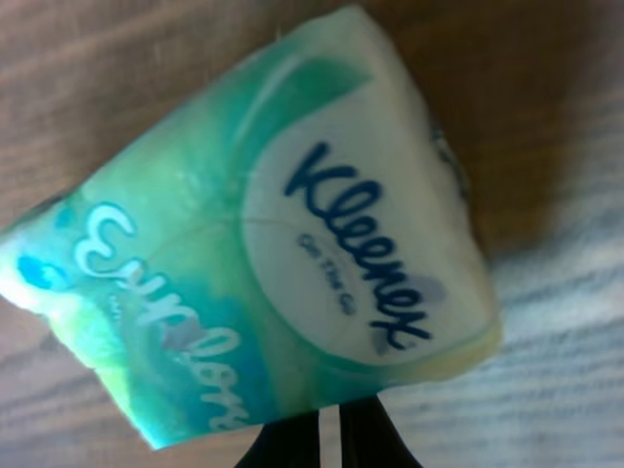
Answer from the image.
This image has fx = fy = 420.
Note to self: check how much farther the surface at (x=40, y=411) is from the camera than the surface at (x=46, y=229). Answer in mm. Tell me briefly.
Close to 81 mm.
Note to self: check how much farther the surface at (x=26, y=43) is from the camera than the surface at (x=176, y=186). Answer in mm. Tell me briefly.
Close to 21 mm.
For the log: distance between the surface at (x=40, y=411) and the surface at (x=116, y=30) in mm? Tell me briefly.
137 mm or so.
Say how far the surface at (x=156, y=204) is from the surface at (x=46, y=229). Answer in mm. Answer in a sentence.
My estimate is 22 mm.
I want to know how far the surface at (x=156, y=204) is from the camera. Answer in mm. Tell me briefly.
Estimated at 63 mm.
